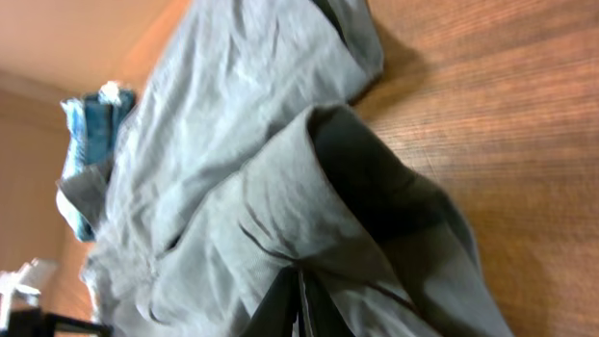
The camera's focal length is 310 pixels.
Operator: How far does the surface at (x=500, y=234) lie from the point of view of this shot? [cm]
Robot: 11.0
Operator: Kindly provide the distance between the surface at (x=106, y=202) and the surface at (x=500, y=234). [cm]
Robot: 48.1
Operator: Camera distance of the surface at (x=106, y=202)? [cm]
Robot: 44.2
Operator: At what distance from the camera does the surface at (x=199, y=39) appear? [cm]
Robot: 31.1
